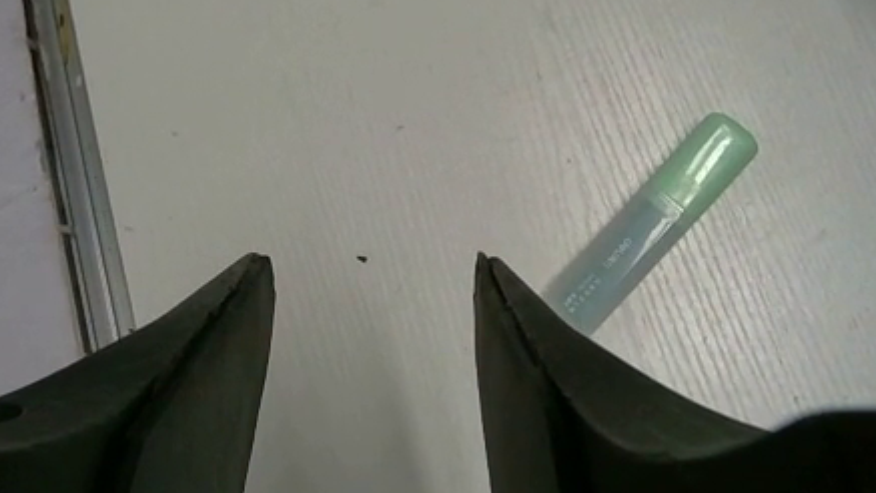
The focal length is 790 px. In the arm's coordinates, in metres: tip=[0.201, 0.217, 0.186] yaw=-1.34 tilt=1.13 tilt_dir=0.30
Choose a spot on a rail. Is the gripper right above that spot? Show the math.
Rail: pixel (45, 57)
Where the gripper would land: (449, 330)
Gap right in the picture ≈ -0.192 m
Gap up in the picture ≈ 0.126 m
Picture right, in the arm's axes = (cos(yaw), sin(yaw)) = (cos(-1.34), sin(-1.34)) = (0.229, -0.973)
Picture up, in the arm's axes = (-sin(yaw), cos(yaw)) = (0.973, 0.229)
Move = gap right * picture right + gap up * picture up = -0.192 * (0.229, -0.973) + 0.126 * (0.973, 0.229) = (0.079, 0.216) m
Goal = tip + move = (0.201, 0.217) + (0.079, 0.216) = (0.280, 0.433) m
Distance to move = sqrt(0.079^2 + 0.216^2) = 0.230 m
Lined up (within 0.02 m)? 0.230 >= 0.02, so no
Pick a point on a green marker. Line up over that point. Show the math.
Green marker: pixel (656, 217)
Where the gripper would land: (449, 330)
Gap right in the picture ≈ 0.081 m
Gap up in the picture ≈ 0.042 m
Picture right, in the arm's axes = (cos(yaw), sin(yaw)) = (cos(-1.34), sin(-1.34)) = (0.229, -0.973)
Picture up, in the arm's axes = (-sin(yaw), cos(yaw)) = (0.973, 0.229)
Move = gap right * picture right + gap up * picture up = 0.081 * (0.229, -0.973) + 0.042 * (0.973, 0.229) = (0.059, -0.069) m
Goal = tip + move = (0.201, 0.217) + (0.059, -0.069) = (0.260, 0.148) m
Distance to move = sqrt(0.059^2 + (-0.069)^2) = 0.091 m
Already lined up (within 0.02 m)? 0.091 >= 0.02, so no
